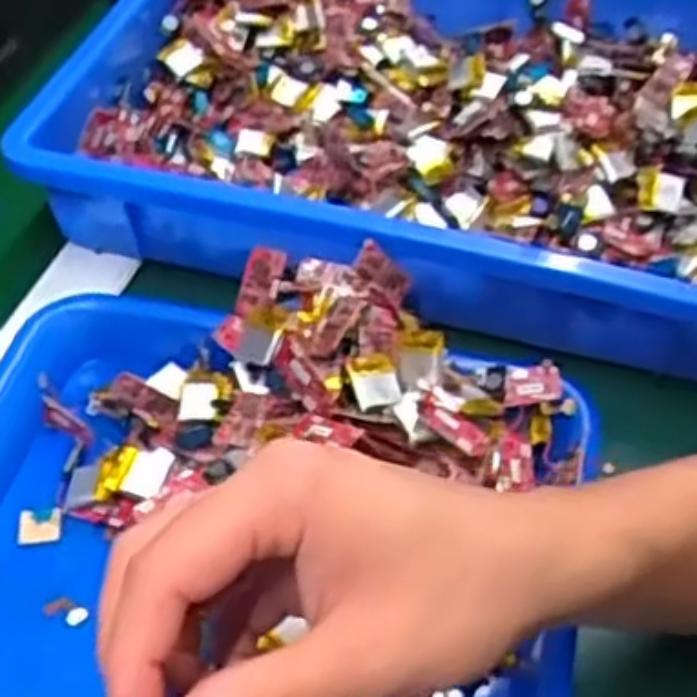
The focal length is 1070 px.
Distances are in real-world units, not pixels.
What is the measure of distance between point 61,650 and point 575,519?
0.204 metres

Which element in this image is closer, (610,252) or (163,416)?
(163,416)

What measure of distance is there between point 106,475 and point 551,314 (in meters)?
0.197

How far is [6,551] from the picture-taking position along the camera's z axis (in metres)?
0.420

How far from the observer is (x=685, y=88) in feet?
1.759

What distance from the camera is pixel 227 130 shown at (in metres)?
0.567

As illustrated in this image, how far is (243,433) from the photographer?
1.343ft

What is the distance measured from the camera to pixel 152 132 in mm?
556

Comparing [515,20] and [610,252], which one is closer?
[610,252]

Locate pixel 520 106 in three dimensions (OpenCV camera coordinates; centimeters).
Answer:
(8.5, -11.8, 53.2)

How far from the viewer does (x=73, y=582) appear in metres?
0.410

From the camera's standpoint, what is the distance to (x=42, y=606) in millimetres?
404

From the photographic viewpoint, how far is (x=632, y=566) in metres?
0.295

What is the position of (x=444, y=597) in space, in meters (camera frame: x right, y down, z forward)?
(0.024, 0.064, 0.269)

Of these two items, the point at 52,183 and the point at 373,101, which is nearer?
the point at 52,183

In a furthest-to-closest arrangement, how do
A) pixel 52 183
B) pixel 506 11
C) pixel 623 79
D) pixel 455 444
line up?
pixel 506 11, pixel 623 79, pixel 52 183, pixel 455 444

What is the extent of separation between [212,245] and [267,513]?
9.90 inches

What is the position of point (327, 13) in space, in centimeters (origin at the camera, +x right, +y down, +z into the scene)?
(-1.1, -18.2, 59.8)

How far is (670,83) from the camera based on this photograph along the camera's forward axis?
0.540 metres

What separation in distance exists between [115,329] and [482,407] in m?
0.167

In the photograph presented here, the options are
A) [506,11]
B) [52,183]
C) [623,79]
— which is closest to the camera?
[52,183]

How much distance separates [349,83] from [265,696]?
1.259 ft

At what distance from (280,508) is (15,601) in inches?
7.25
